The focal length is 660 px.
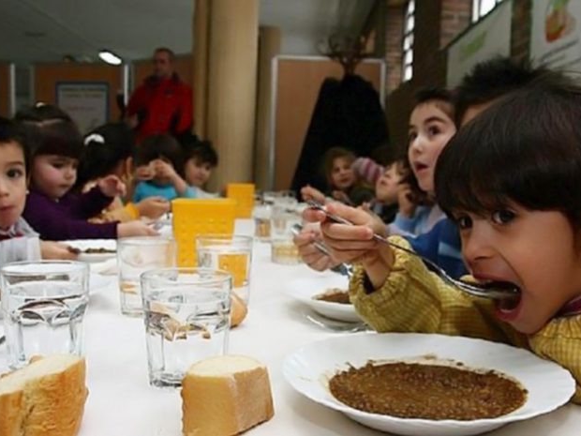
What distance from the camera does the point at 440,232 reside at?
1818 millimetres

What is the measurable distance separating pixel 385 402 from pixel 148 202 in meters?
2.00

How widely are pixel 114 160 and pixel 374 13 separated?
7.05m

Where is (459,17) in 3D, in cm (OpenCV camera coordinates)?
(145, -172, 565)

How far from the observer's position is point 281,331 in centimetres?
96

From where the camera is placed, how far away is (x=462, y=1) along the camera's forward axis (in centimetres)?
561

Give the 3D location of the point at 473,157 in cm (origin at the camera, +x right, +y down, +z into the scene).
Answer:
(24, -8, 85)

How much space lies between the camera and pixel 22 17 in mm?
9652

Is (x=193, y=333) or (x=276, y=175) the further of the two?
(x=276, y=175)

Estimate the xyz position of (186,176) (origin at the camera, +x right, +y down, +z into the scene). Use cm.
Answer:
(-73, -29, 469)

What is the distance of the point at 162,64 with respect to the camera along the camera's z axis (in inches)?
250

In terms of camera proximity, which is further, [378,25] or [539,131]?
[378,25]

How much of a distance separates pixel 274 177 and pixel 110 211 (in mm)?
4823

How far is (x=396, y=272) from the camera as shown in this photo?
935 millimetres

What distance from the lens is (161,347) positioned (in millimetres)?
713

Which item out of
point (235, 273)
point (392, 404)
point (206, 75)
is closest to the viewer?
point (392, 404)

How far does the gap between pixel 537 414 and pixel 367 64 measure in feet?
24.9

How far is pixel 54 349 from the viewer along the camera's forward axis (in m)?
0.77

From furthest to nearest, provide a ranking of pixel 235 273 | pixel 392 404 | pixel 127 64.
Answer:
pixel 127 64 → pixel 235 273 → pixel 392 404

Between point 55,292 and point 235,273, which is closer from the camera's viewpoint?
point 55,292

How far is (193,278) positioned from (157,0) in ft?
29.5

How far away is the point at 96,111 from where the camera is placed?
9388 mm

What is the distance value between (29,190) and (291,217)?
1032 millimetres
